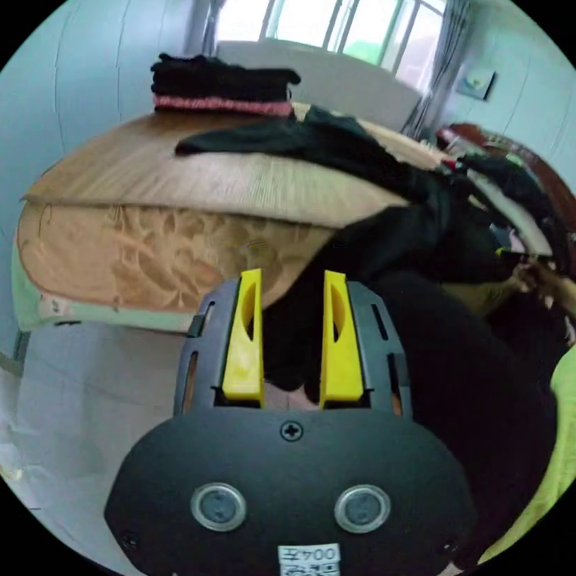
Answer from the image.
Operator: Which one is more in the foreground, pixel [313, 188] or pixel [291, 136]? Reply in plain English.
Robot: Pixel [313, 188] sits closer.
Operator: How far is pixel [223, 146] from where the picture was taken? Roughly is fine. Reply in plain English.
Robot: Around 321 millimeters.
Operator: Taking pixel [229, 359] as the closer one, how much farther is pixel [158, 273]? Roughly is fine. Reply in plain English.
Robot: Looks like 157 millimeters.
Operator: What's the z-distance of pixel [196, 182] from the camera? Roughly is fine. Reply in plain English.
Robot: I'd say 243 millimeters.
Operator: What depth does the camera see pixel [128, 210] at? Roughly is fine. Reply in plain English.
Robot: 194 millimeters from the camera.
Operator: Estimate, in the real 3D scene, the distance from pixel [229, 359] to pixel [313, 188]. Roughly is fine. Reply in plain English.
Robot: Around 297 millimeters.
Operator: Taking depth into account, what's the distance between pixel [223, 146] and pixel [158, 273]? Roughly is fine. Reply in plain English.
Robot: That's roughly 280 millimeters.
